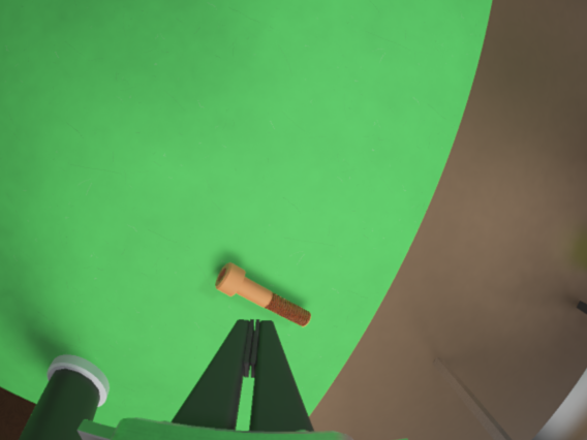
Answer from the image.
### Give the horizontal offset in the image from the fingertips to the point at (436,125).
Right by 19.4 centimeters.

### Could you work out how far sideways the hand needs to shift to line up with the point at (74,98)?
Left by 19.1 centimeters.

### Sighting down the gripper, is the bolt at (258,294) within 4.2 centimeters of that line?
No.

### Is the point at (74,98) higher or lower than the gripper's aim point in the wrist camera, and by what distance?
Up by 13.5 centimeters.

### How far forward of the tool tip is the bolt at (258,294), along the tool axis?
16.3 centimeters.

